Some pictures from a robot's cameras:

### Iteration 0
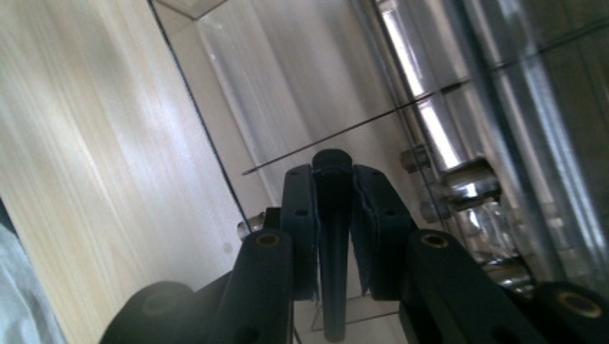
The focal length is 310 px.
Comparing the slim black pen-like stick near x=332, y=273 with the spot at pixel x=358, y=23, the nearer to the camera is the slim black pen-like stick near x=332, y=273.
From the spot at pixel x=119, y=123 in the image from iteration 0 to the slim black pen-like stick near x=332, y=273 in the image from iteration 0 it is 16.3 cm.
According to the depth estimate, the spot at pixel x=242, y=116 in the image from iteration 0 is 17.4 cm from the camera.

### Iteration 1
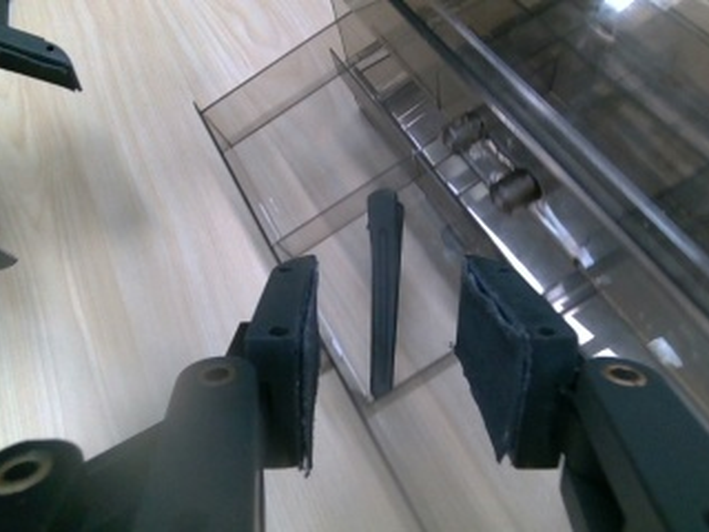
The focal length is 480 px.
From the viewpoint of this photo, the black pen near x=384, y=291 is 18.1 cm away.
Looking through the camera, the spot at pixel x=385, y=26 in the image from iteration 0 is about 15.1 cm away.
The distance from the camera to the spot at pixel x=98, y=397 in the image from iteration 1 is 23.3 cm.
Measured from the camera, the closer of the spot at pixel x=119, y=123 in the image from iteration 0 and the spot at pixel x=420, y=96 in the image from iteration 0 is the spot at pixel x=420, y=96 in the image from iteration 0.
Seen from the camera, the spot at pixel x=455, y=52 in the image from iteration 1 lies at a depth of 14.3 cm.
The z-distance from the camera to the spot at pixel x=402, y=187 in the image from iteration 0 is 16.1 cm.
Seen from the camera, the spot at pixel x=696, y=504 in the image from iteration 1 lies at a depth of 4.8 cm.
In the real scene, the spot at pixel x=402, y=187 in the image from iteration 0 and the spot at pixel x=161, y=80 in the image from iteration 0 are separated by 14.9 cm, point to point.
